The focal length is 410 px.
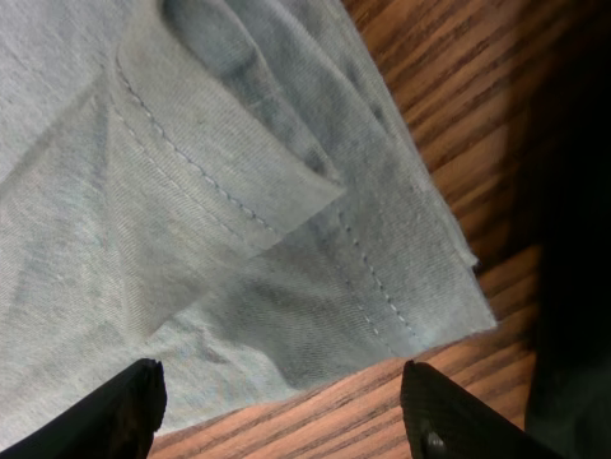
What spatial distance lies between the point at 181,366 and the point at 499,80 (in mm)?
106

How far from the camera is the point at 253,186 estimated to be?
0.292 ft

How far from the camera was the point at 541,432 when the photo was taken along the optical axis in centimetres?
10.5

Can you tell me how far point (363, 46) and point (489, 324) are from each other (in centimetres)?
7.3

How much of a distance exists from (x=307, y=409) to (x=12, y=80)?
11.6 centimetres

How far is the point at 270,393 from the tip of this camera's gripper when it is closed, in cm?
2.8

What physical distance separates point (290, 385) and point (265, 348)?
16 mm

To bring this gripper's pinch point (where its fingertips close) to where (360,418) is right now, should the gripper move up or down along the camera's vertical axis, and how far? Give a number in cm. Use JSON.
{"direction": "down", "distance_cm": 2.2}

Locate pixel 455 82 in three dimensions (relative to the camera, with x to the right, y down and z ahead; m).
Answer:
(0.029, -0.029, 0.082)

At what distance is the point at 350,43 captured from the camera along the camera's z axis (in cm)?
8.0

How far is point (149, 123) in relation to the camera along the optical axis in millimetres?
86

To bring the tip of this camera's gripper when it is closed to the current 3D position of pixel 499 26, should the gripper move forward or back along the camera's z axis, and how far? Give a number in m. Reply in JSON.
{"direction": "back", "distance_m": 0.017}

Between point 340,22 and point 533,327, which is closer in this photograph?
point 340,22

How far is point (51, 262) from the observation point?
10.7 cm

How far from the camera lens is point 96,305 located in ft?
0.364

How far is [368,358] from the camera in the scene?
0.109 metres

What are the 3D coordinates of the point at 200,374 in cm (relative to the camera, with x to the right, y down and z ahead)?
(-3.0, 4.2, 11.7)

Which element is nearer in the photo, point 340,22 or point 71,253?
point 340,22

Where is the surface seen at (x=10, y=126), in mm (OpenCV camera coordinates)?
(-70, -24, 93)

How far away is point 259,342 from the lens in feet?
0.356

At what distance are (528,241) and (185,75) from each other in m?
0.083

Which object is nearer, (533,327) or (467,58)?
(467,58)

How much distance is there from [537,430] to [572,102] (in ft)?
0.258

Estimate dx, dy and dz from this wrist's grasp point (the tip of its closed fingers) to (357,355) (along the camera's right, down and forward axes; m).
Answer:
(0.019, -0.002, 0.013)

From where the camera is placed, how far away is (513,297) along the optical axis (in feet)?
0.334
